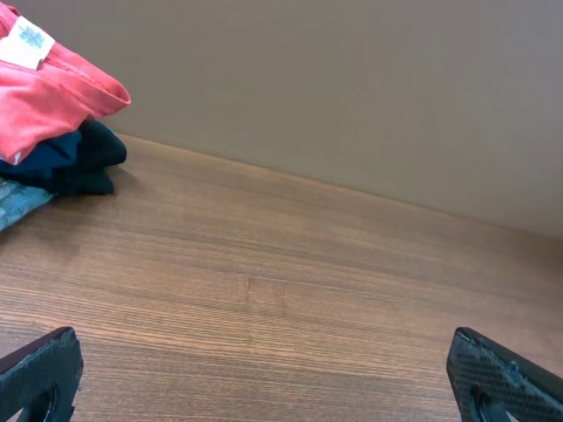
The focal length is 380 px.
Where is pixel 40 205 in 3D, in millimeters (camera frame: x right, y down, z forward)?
(-242, -5, 371)

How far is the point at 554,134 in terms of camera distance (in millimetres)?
653

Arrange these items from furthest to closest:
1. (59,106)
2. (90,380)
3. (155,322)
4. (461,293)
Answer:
(461,293) > (59,106) > (155,322) > (90,380)

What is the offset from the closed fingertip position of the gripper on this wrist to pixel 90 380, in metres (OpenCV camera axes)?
(-0.121, 0.078, 0.150)

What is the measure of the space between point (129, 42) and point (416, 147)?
466 mm

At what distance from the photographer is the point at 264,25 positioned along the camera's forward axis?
1.672ft

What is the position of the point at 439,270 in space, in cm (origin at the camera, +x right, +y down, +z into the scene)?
(21.4, 8.1, 52.4)

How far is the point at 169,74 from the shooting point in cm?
53.2

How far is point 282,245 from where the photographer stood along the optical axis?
454mm

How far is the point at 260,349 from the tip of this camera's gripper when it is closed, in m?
0.23

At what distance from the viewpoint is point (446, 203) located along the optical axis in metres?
0.71

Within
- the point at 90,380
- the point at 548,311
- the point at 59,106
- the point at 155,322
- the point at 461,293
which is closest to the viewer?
the point at 90,380

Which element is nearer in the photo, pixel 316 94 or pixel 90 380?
pixel 90 380

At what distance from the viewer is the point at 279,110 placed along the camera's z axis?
580 millimetres

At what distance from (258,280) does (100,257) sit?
152 millimetres

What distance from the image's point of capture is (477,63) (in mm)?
572

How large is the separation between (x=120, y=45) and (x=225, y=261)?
1.108 ft

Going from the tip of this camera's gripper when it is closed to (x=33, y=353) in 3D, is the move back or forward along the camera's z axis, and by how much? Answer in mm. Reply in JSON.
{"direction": "back", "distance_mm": 20}

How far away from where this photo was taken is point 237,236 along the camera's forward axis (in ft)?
1.45

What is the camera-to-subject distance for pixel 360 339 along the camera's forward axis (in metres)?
0.36

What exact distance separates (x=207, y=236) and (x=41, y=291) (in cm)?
17.2

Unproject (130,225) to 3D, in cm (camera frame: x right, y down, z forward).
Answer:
(-15.8, 1.5, 39.3)

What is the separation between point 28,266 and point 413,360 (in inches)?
13.83

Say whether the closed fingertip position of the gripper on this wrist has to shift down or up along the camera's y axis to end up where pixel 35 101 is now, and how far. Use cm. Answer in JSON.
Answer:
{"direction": "up", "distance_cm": 13.0}

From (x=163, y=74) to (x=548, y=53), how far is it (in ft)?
1.86

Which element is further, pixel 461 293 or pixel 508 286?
pixel 508 286

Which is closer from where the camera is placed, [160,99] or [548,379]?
[548,379]
